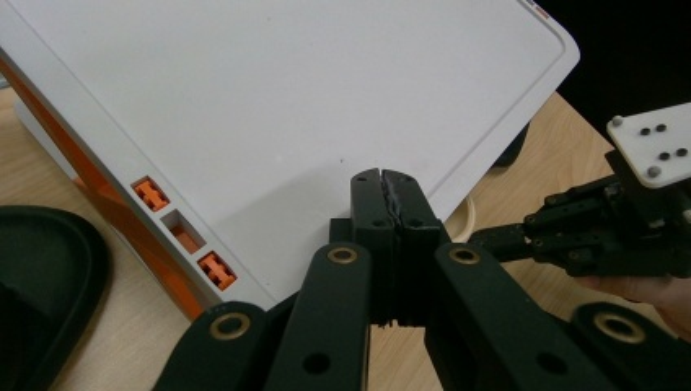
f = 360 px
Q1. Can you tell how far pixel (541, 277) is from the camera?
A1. 13.6 inches

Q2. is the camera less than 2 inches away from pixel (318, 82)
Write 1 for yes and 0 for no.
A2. 0

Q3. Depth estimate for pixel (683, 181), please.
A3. 7.3 inches

